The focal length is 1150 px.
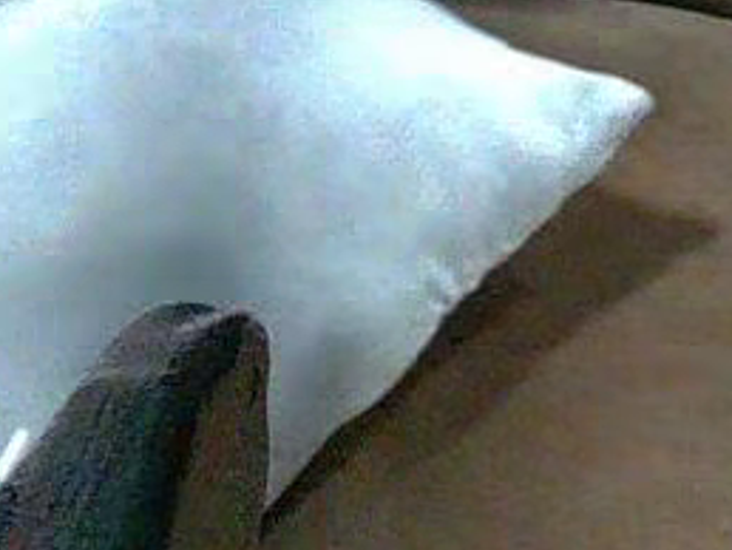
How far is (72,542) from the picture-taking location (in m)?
0.067

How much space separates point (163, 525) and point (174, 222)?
26.8 cm

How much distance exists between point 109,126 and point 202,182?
0.034 metres

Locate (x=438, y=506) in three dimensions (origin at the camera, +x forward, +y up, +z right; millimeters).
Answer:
(406, -81, 25)

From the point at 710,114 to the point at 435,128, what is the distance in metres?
0.213

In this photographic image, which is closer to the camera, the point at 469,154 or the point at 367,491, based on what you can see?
the point at 469,154

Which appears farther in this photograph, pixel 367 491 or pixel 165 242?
pixel 367 491

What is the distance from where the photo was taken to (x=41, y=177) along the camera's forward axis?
34.1 cm

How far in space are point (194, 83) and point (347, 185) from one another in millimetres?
57

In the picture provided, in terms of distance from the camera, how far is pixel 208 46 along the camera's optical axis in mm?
355

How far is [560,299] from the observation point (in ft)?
1.476

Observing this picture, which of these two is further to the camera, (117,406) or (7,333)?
(7,333)

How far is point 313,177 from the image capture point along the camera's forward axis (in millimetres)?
337

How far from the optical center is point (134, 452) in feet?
0.239

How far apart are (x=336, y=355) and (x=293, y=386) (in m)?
0.015

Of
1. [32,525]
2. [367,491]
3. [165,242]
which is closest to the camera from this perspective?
[32,525]

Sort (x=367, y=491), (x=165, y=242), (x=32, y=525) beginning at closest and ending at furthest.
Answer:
(x=32, y=525) < (x=165, y=242) < (x=367, y=491)

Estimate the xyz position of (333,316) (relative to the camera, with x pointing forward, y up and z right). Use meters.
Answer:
(0.330, -0.012, -0.009)

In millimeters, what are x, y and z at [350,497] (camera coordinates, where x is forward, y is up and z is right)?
(412, -79, -5)

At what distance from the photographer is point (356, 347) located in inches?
13.13

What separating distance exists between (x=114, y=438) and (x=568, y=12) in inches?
21.79

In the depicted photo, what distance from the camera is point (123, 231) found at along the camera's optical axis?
0.333 m

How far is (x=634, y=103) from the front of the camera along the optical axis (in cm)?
38.0
